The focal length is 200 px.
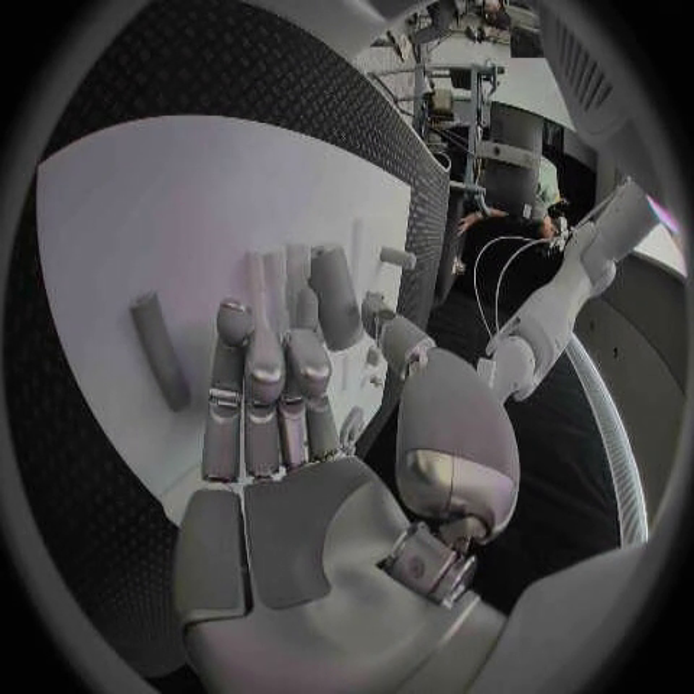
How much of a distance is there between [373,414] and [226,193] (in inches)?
16.94

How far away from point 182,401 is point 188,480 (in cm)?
6.8

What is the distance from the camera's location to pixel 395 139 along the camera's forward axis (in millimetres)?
201

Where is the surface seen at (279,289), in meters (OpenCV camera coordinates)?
(-0.042, -0.031, 0.127)

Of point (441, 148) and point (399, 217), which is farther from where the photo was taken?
point (441, 148)

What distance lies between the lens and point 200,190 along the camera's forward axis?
7.3cm

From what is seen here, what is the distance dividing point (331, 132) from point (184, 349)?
0.564 feet

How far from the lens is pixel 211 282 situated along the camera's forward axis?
0.312ft

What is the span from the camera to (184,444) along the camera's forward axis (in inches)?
3.98

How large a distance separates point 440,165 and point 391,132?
1.004 feet

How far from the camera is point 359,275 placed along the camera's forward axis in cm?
21.2

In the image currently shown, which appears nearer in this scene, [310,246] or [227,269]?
[227,269]

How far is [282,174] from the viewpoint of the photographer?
107 millimetres

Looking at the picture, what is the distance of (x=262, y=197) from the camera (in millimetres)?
102

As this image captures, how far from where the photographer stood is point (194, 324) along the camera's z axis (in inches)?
3.65

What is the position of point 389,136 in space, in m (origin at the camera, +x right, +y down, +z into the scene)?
(0.062, -0.215, 0.189)

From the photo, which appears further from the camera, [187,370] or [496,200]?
[496,200]

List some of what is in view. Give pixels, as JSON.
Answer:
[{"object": "loose peg", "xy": [161, 352]}]
